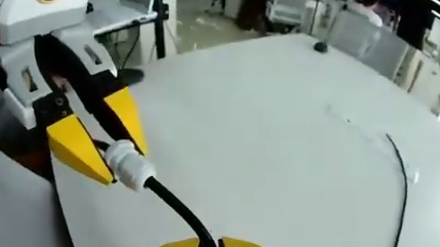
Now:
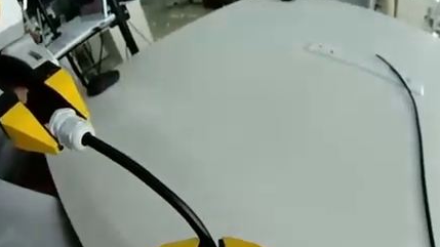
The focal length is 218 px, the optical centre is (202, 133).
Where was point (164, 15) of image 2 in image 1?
[192, 18]
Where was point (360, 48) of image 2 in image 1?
[374, 123]
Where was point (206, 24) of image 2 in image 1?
[239, 50]
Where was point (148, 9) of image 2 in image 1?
[179, 7]
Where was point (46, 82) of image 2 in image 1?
[106, 99]
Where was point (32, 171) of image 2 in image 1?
[25, 137]
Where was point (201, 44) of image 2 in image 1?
[230, 72]
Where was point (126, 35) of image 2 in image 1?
[159, 34]
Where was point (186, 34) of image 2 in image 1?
[217, 54]
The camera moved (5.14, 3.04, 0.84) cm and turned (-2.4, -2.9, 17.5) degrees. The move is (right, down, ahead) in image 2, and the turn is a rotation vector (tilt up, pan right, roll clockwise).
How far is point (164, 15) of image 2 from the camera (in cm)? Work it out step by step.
Match in image 1: (192, 18)
Lens distortion: too large to triangulate
Estimated depth ≈ 366.1 cm
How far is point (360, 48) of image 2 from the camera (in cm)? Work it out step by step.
Match in image 1: (374, 123)
Lens distortion: too large to triangulate
Estimated depth ≈ 41.3 cm
